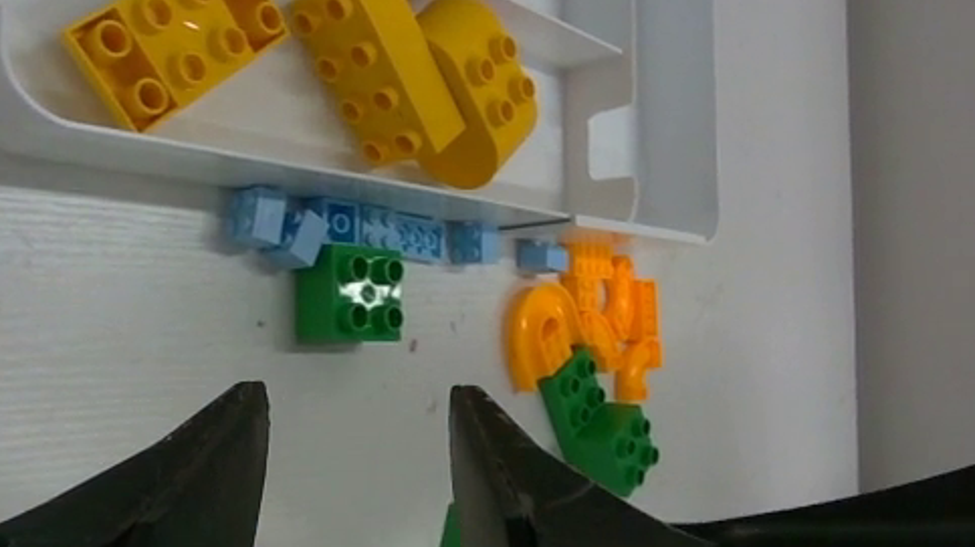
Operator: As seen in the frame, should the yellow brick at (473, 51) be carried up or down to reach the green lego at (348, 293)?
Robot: down
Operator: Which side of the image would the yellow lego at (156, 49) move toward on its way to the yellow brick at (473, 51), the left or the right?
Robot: right
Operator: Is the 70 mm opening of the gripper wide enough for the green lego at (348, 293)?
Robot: yes
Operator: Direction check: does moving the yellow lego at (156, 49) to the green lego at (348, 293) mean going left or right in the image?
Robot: right
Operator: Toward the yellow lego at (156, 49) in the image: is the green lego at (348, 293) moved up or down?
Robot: up
